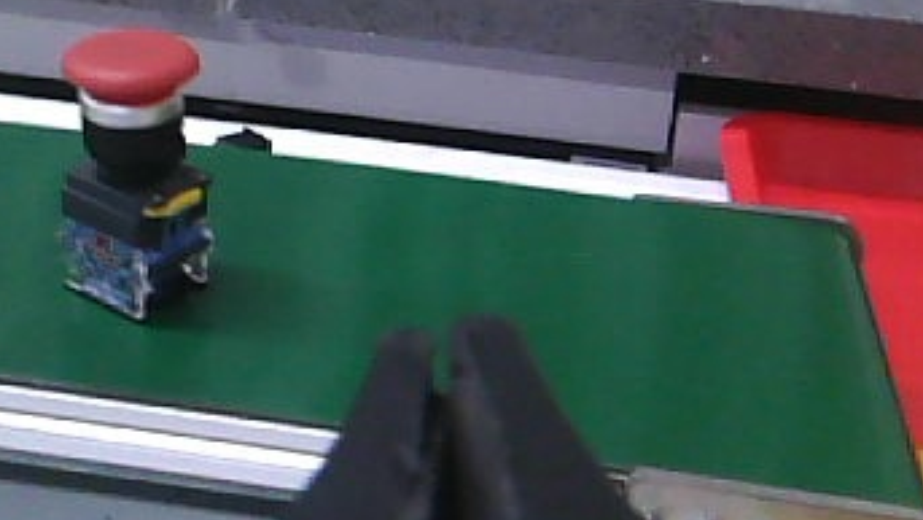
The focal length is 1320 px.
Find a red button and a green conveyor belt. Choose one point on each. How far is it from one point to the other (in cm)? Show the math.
Red button: at (127, 68), depth ≈ 37.2 cm
Green conveyor belt: at (700, 338), depth ≈ 39.1 cm
Offset across the image ≈ 18.3 cm
Depth offset = 39.1 - 37.2 = 1.9 cm
Total distance = √(offset across the image² + depth offset²) = √(18.3² + 1.9²) = 18.4 cm
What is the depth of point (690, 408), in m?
0.361
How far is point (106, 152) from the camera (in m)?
0.375
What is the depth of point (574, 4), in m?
0.617
